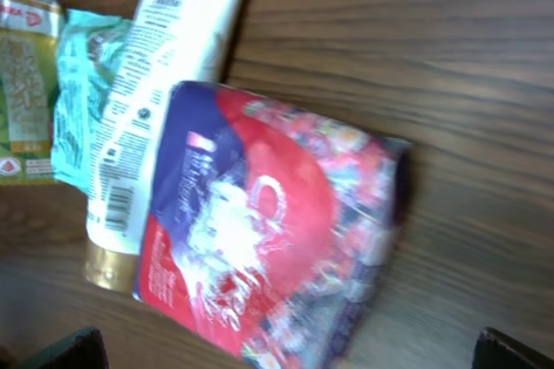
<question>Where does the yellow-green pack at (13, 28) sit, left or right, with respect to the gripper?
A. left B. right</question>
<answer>A. left</answer>
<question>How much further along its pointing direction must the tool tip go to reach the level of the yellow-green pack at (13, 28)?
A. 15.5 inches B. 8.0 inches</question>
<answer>B. 8.0 inches</answer>
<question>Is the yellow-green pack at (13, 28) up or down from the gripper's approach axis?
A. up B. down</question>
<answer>A. up</answer>
